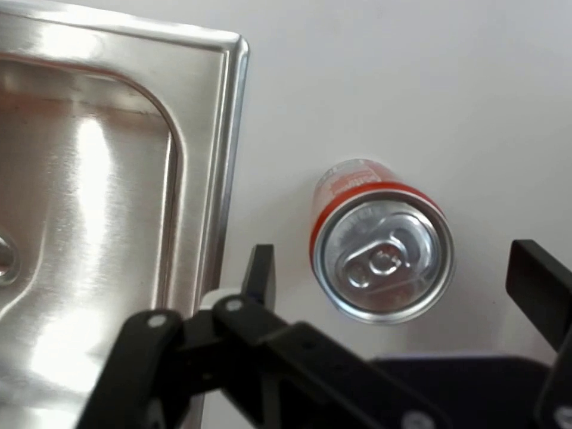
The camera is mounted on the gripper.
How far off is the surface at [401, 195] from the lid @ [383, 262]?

~2.7 cm

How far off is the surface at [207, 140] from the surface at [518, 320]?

~21.7 cm

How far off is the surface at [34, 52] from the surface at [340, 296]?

~21.5 cm

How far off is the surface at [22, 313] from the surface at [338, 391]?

~28.0 cm

